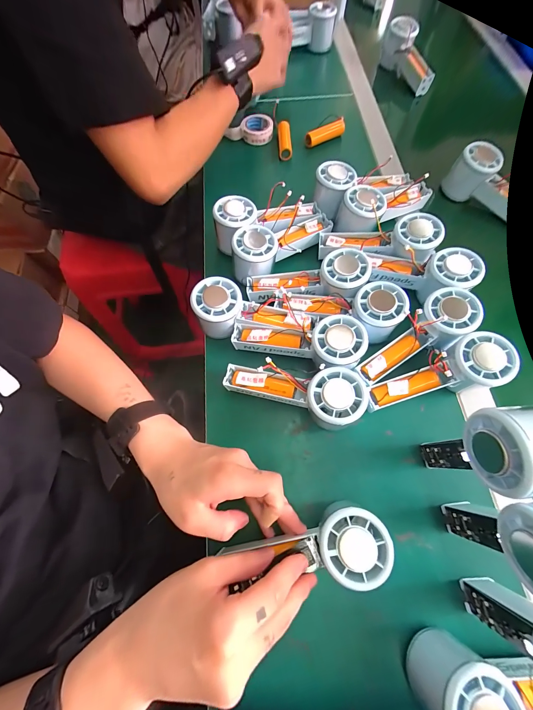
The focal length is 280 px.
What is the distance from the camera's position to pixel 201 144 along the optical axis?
387mm

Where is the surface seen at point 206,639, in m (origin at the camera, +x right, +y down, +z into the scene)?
(-0.037, 0.178, 0.175)

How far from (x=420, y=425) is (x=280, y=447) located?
16.2 centimetres

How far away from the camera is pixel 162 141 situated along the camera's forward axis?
13.90 inches

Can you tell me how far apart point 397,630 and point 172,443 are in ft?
0.884

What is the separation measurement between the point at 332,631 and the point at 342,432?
180 mm

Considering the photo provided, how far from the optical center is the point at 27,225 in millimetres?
852

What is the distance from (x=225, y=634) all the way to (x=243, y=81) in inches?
24.44

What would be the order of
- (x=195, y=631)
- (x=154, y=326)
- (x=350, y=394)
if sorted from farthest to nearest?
(x=154, y=326) > (x=350, y=394) > (x=195, y=631)

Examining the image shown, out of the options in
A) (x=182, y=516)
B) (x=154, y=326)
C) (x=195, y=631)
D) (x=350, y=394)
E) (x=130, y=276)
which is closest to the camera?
(x=195, y=631)

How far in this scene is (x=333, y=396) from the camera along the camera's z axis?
27.4 cm

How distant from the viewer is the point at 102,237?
0.643 meters

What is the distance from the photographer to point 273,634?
195 millimetres

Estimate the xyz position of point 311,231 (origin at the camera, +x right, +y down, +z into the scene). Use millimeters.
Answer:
(63, -173, 393)

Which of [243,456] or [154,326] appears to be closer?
[243,456]

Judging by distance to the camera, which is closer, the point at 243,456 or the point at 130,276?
the point at 243,456

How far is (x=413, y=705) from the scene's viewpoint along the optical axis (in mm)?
237

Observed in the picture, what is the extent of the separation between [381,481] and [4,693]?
15.05 inches

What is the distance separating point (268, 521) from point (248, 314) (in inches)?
8.46

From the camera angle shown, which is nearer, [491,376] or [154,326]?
[491,376]

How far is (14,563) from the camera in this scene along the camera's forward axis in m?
0.249

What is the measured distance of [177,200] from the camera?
1.841 feet

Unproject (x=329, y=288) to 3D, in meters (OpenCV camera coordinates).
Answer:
(0.077, -0.081, 0.342)
